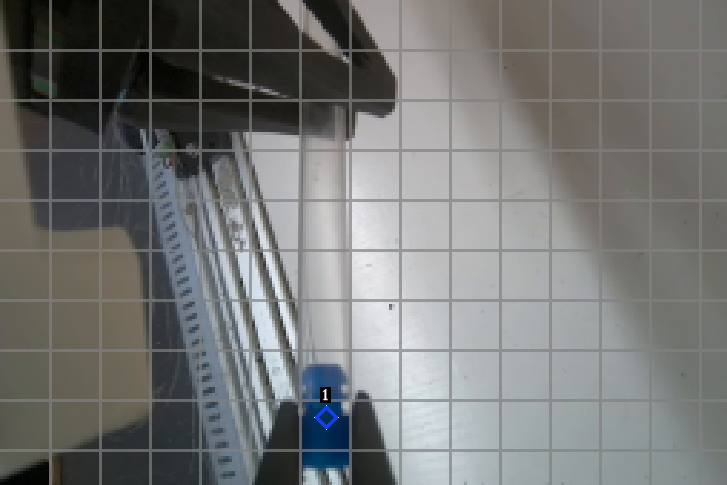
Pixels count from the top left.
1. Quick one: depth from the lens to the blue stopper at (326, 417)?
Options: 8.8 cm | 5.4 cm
8.8 cm
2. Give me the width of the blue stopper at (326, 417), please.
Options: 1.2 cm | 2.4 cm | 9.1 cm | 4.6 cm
1.2 cm
